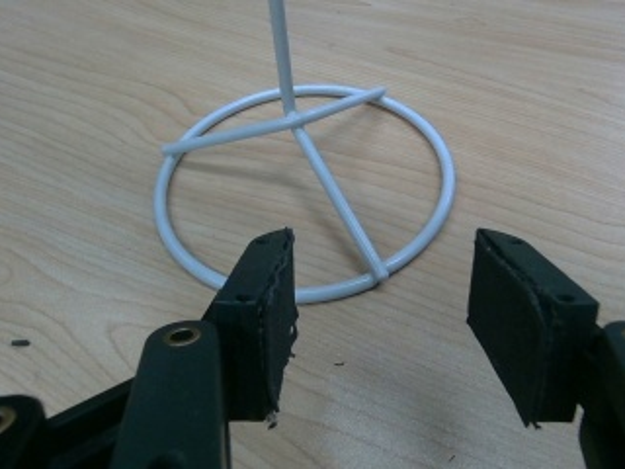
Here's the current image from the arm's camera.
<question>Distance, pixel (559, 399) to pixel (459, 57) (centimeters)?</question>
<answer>I get 23.0 centimeters.</answer>
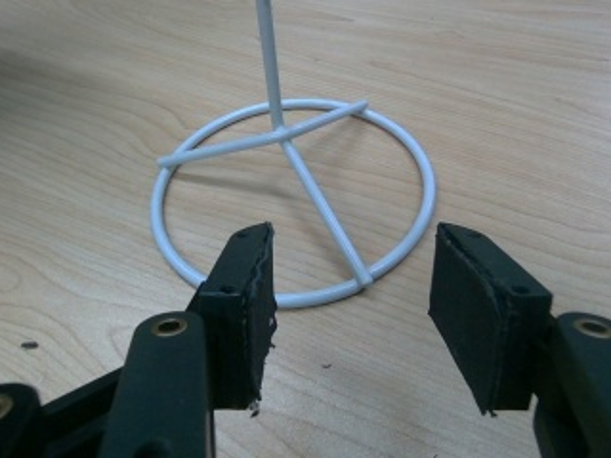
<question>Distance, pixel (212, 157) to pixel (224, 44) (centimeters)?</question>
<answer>I get 12.5 centimeters.</answer>
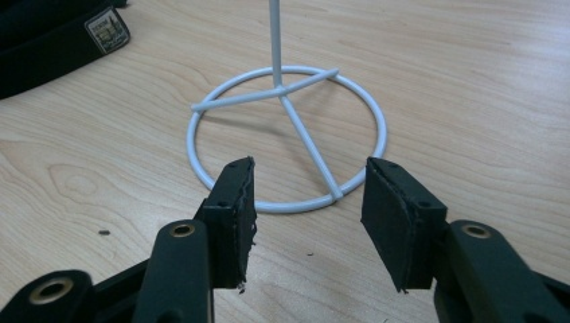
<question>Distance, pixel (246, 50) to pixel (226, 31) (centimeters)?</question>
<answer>I get 4.3 centimeters.</answer>
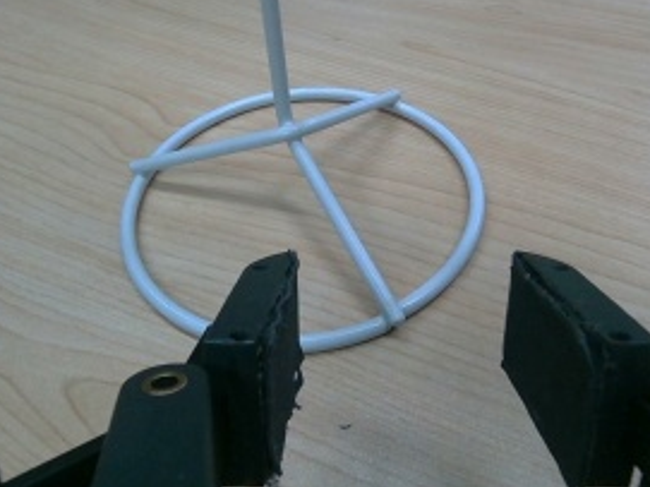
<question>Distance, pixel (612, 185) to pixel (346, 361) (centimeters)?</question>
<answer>I get 12.4 centimeters.</answer>
